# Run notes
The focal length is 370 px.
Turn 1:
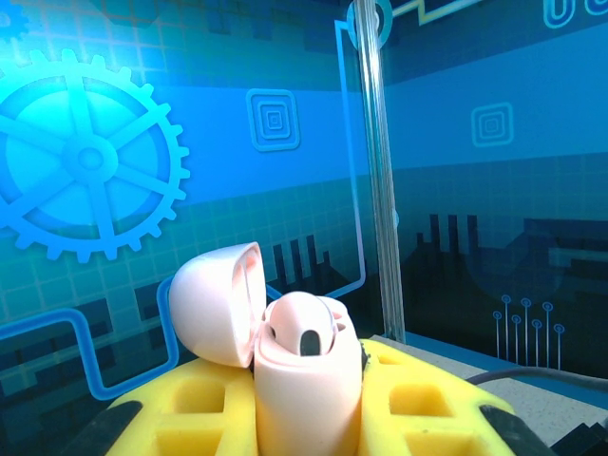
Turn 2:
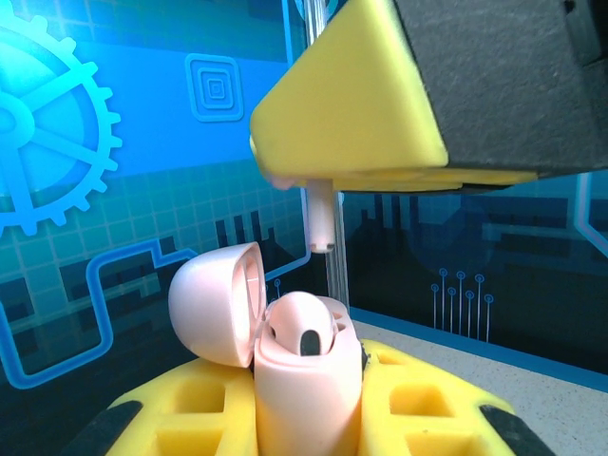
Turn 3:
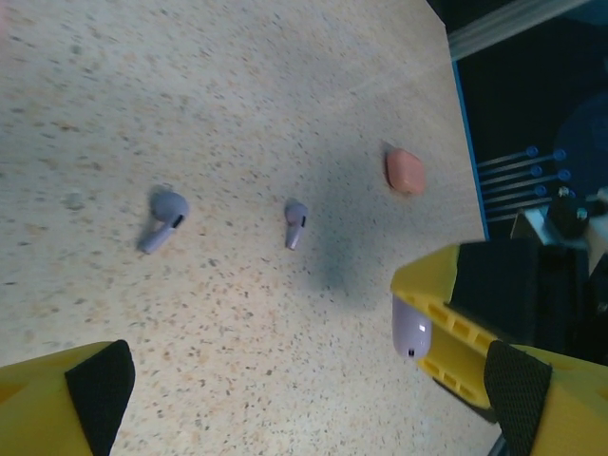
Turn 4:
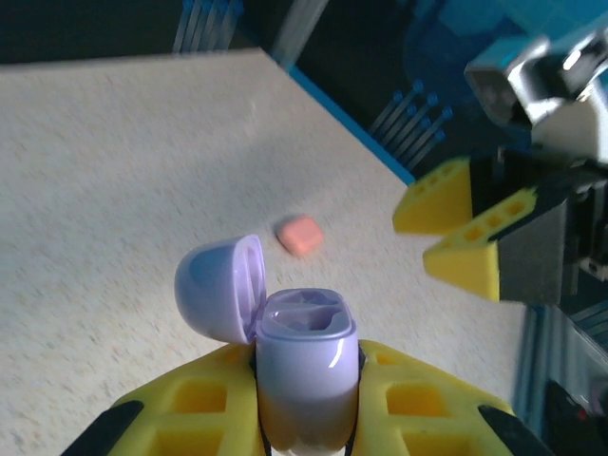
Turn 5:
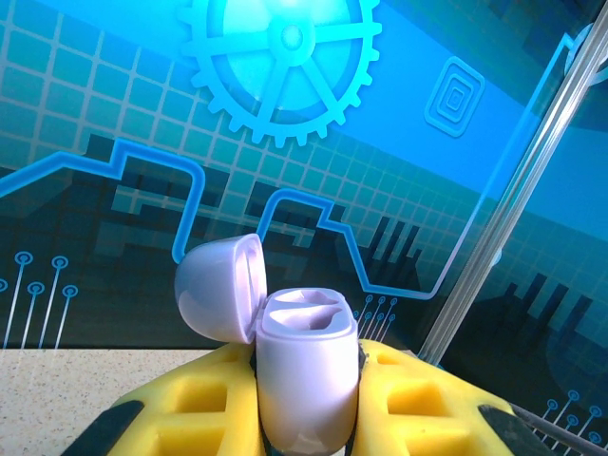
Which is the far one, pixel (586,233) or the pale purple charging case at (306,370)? pixel (586,233)
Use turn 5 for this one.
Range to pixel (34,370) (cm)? 44.5 cm
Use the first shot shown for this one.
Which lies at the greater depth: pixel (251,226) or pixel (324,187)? pixel (324,187)
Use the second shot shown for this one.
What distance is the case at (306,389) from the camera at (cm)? 5.9 cm
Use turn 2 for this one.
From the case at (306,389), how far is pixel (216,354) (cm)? 1.8 cm
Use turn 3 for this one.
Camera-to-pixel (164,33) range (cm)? 20.4 cm
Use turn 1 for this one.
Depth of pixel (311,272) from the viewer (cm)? 78.7 cm
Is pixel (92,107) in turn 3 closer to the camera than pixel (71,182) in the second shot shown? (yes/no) yes
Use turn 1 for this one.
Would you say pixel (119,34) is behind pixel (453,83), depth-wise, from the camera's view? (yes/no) no
